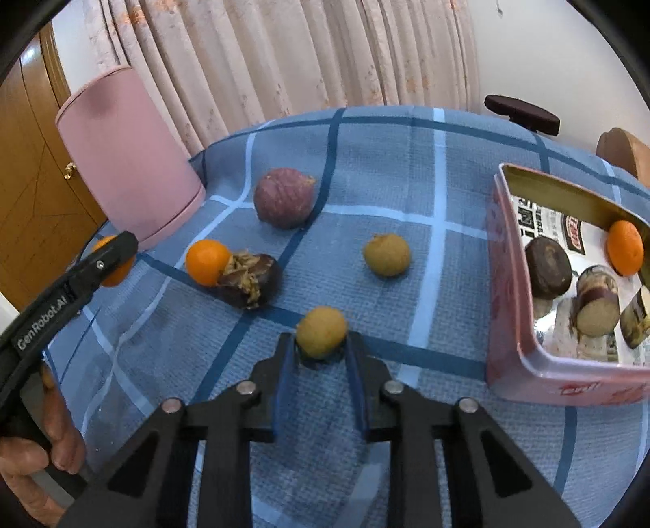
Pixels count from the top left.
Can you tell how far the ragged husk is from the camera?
approximately 143 millimeters
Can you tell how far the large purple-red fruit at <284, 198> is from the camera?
approximately 176 millimeters
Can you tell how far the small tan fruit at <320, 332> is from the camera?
approximately 114 millimeters
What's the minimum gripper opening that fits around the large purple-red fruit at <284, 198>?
approximately 48 millimeters
